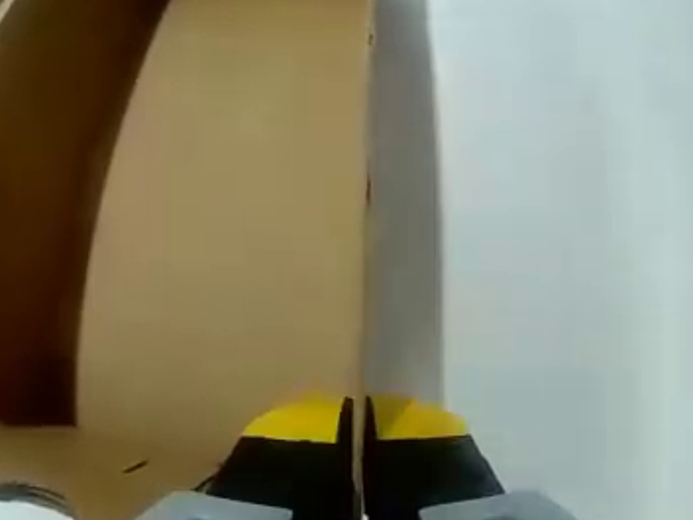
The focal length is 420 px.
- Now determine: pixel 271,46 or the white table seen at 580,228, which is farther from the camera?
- pixel 271,46
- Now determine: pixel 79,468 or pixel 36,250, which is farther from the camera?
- pixel 36,250
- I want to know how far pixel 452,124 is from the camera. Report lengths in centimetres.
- about 17.4 cm
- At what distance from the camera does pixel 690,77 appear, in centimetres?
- about 16.9 cm
